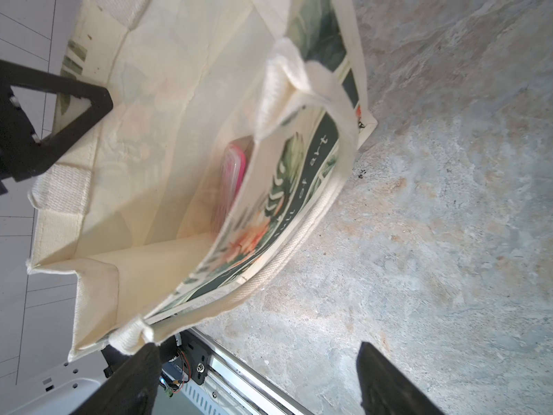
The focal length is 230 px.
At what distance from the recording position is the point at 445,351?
27.5cm

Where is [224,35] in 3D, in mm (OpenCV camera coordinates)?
(-52, -155, 228)

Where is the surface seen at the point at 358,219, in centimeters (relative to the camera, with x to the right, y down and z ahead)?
(10.9, 1.6, 32.6)

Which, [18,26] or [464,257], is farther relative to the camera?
[18,26]

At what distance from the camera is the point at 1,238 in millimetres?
443

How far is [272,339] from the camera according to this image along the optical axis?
374 millimetres

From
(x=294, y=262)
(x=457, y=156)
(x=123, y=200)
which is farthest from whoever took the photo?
(x=294, y=262)

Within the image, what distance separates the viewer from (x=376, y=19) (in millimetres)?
332

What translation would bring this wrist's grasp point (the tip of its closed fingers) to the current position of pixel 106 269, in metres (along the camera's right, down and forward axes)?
(-0.160, 0.002, 0.119)

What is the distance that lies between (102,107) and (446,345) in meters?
0.425

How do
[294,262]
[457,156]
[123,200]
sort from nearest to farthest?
[123,200]
[457,156]
[294,262]

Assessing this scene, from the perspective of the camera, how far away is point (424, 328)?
0.285 meters

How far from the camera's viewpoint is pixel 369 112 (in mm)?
324

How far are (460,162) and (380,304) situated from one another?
180mm

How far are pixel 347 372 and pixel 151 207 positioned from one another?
330 mm

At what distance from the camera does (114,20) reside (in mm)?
182

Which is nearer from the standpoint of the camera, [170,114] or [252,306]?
[170,114]

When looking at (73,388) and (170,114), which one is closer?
(170,114)

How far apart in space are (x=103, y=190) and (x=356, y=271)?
317 millimetres

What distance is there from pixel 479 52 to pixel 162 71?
338 mm

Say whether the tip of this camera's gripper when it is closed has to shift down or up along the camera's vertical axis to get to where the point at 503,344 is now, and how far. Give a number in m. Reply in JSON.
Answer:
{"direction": "down", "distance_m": 0.077}

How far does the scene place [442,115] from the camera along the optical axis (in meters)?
0.293

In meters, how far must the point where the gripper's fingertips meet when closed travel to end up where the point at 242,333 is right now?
0.350

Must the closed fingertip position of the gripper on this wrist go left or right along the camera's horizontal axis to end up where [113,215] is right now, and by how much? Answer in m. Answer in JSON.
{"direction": "left", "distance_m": 0.169}

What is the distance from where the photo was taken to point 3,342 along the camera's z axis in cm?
46.5

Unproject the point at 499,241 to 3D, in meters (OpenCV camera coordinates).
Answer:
(0.230, 0.033, 0.262)

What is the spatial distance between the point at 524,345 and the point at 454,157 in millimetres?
189
